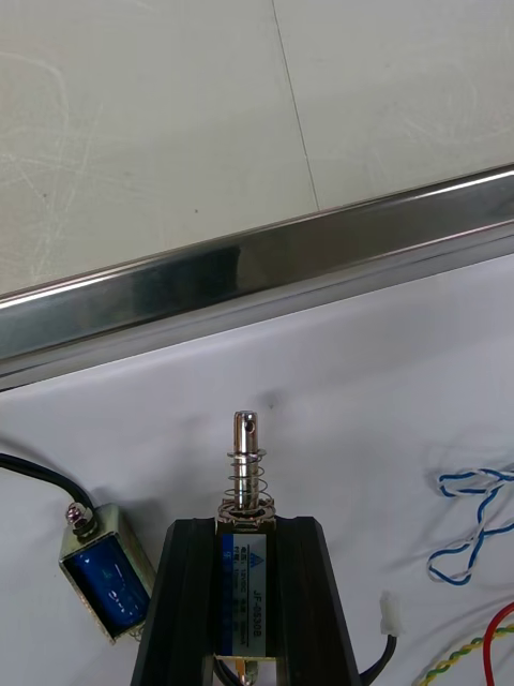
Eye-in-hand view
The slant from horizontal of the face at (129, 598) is 4°.
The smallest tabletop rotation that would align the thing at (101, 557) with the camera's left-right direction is 63°.
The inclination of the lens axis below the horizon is 76°.
